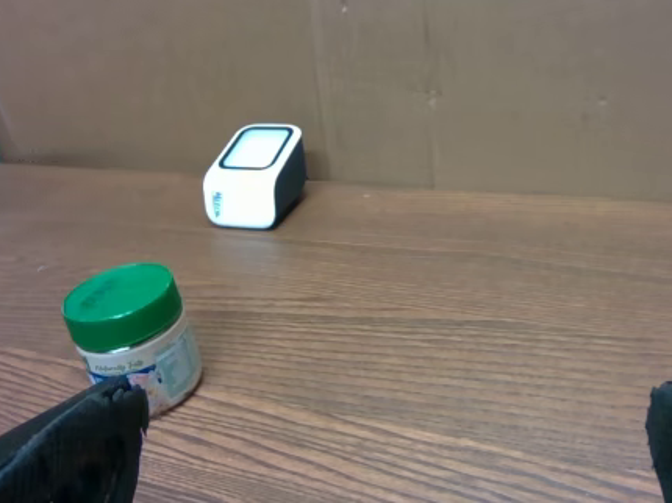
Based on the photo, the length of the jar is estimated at 10 cm.
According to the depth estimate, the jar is 30 cm from the camera.
